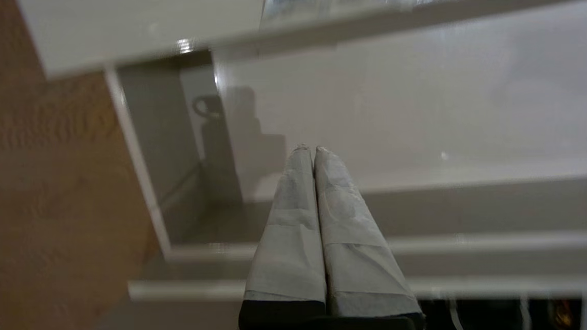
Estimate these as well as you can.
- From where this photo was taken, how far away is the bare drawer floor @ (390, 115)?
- 50.7 centimeters
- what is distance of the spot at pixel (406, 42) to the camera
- 47.7 centimeters
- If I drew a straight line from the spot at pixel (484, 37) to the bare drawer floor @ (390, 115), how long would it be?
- 15.6 centimeters
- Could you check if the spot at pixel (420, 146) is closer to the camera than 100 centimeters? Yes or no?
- Yes
